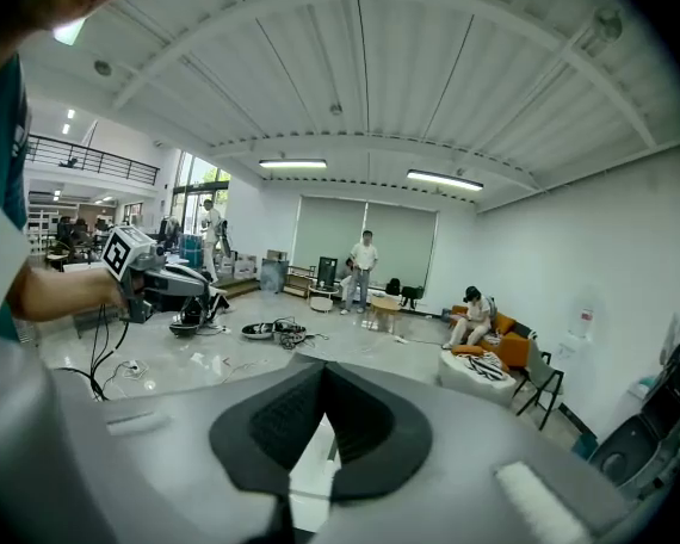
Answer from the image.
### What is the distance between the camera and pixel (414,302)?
460.4cm

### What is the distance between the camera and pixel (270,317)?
298.1cm

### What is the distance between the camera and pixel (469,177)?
283.7cm

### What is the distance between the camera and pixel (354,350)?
246.6cm

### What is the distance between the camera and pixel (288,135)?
244.7cm

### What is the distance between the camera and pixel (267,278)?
451.7cm

